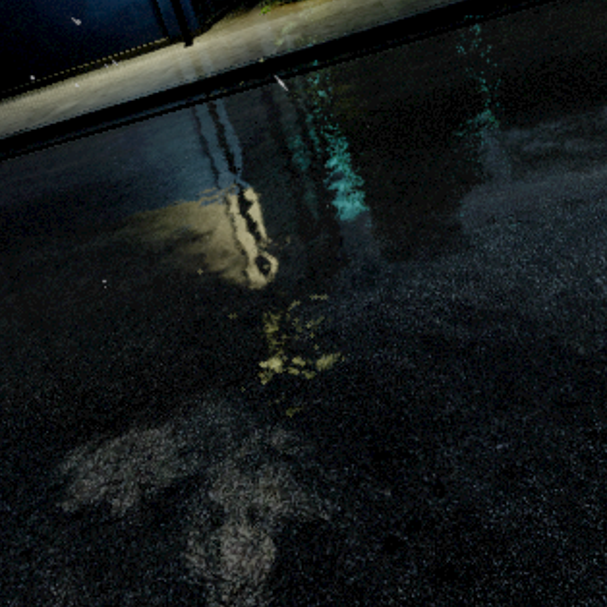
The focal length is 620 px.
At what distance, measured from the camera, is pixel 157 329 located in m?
3.54

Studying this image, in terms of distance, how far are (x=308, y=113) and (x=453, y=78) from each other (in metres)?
1.51

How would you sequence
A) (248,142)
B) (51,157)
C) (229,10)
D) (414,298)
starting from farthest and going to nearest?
(229,10), (51,157), (248,142), (414,298)

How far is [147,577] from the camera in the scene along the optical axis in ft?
7.27

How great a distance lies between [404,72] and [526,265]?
447cm

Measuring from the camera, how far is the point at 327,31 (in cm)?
940

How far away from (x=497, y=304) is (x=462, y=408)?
66 cm

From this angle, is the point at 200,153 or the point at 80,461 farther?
the point at 200,153

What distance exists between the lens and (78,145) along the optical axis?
860cm

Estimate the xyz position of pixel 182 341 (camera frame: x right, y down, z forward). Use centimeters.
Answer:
(-66, 19, 337)

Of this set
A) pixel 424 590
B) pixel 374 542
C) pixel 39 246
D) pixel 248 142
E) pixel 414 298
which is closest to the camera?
pixel 424 590

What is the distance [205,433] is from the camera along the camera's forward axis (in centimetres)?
272

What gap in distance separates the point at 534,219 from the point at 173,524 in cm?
239

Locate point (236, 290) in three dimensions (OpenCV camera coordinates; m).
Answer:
(-0.40, -0.09, 3.67)

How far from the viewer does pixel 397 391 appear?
105 inches

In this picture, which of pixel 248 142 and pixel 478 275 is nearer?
pixel 478 275

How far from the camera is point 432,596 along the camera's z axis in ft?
6.43

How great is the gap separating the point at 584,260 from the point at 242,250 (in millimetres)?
1988

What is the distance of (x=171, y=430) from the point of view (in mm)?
2796

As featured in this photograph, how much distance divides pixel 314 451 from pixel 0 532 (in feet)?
4.22

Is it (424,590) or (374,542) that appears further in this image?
(374,542)

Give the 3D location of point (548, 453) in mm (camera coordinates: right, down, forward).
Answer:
(766, 451, 2257)

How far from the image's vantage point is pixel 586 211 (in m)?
3.42
